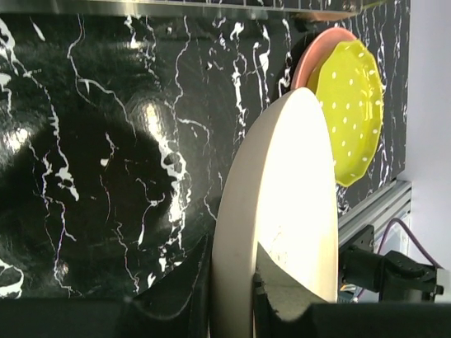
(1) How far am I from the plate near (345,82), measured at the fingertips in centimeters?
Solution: I estimate 38.2 cm.
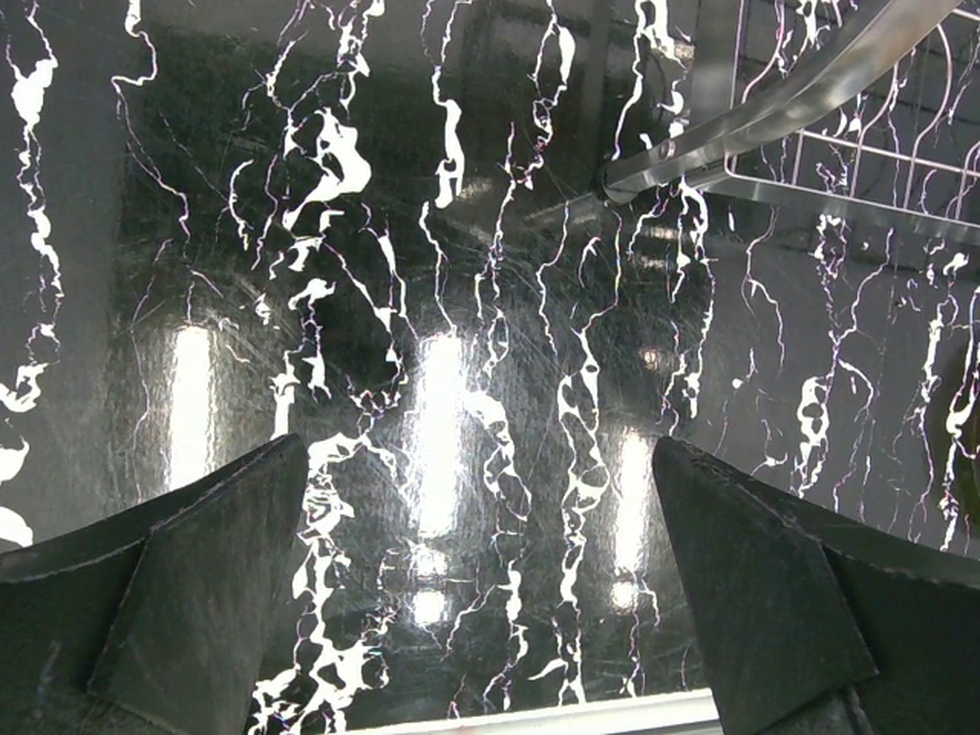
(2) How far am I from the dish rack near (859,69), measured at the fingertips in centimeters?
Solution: I estimate 15.9 cm.
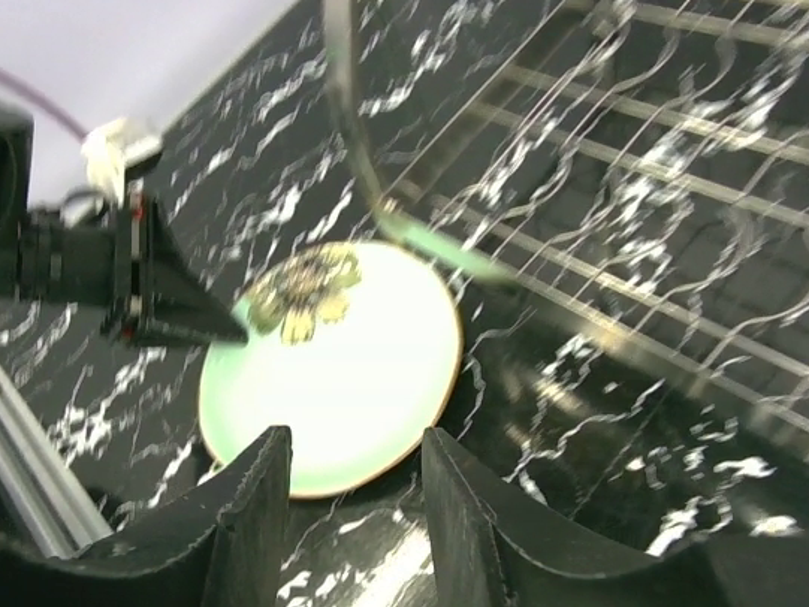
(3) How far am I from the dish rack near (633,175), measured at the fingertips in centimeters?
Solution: I estimate 36.4 cm.
